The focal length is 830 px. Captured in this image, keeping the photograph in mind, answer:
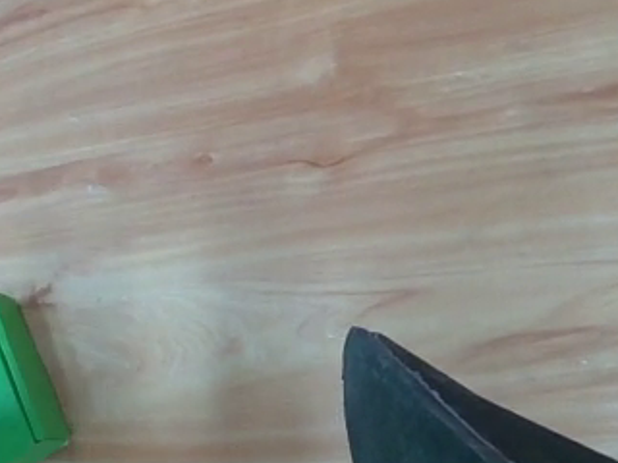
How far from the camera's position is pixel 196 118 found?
15.76 inches

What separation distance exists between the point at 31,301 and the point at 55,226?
0.134 feet

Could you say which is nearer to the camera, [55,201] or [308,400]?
[308,400]

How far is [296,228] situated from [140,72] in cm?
12.0

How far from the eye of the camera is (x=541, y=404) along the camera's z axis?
1.085ft

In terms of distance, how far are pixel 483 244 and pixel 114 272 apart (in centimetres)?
17.0

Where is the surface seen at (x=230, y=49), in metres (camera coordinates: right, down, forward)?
(-0.039, -0.088, 0.402)

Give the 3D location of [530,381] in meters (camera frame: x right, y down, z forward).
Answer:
(0.081, 0.057, 0.334)

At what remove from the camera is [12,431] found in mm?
365

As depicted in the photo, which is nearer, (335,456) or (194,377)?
(335,456)

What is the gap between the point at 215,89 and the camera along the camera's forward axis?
400 millimetres

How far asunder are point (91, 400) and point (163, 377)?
0.040m

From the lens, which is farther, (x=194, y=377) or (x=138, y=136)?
(x=138, y=136)

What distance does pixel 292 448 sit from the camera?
0.355 m

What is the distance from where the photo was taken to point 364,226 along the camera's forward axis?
36.5 centimetres

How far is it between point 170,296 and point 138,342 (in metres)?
0.027

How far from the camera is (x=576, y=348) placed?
33.2 centimetres

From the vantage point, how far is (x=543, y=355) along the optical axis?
0.335m

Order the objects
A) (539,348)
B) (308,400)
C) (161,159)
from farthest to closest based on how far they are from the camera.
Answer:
(161,159)
(308,400)
(539,348)

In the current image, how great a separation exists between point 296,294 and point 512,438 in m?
0.270

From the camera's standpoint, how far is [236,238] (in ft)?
1.252

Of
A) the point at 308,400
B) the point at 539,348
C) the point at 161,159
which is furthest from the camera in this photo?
the point at 161,159

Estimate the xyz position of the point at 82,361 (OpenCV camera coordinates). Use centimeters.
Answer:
(-11.1, 6.4, 39.3)
